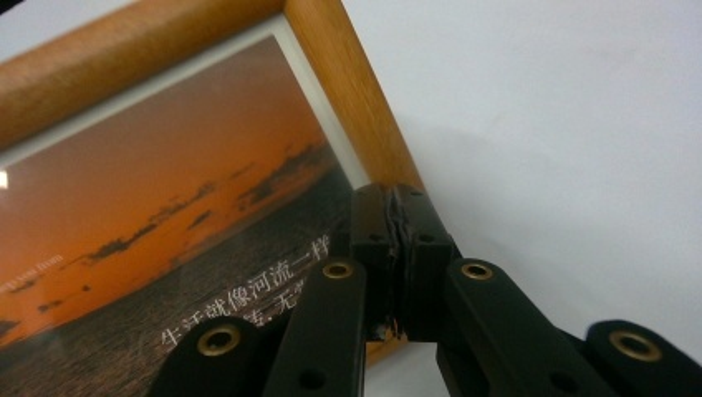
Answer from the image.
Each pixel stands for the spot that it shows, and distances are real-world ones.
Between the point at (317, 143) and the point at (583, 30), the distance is 18 cm.
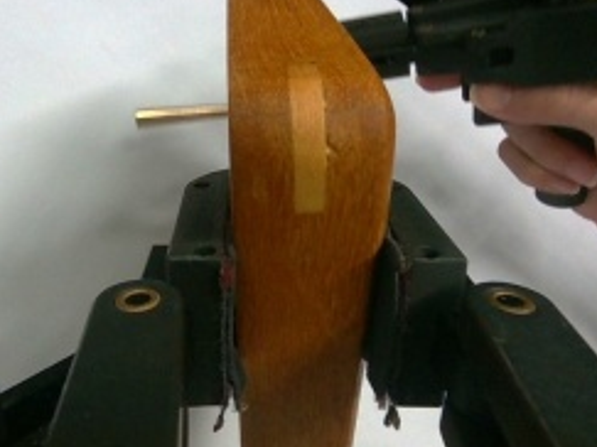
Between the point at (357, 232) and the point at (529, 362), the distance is 3 cm.
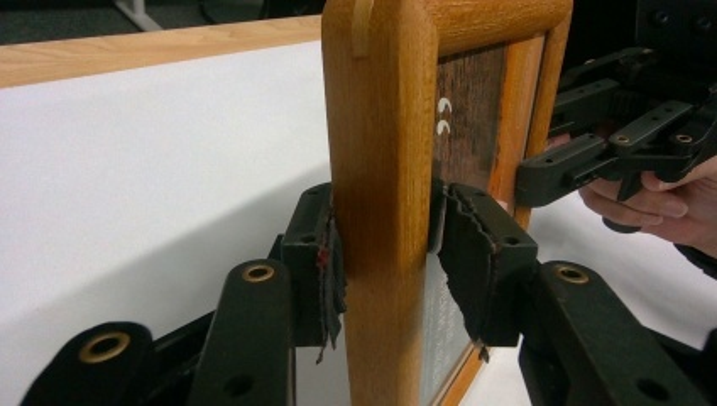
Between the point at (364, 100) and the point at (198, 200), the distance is 18 cm.
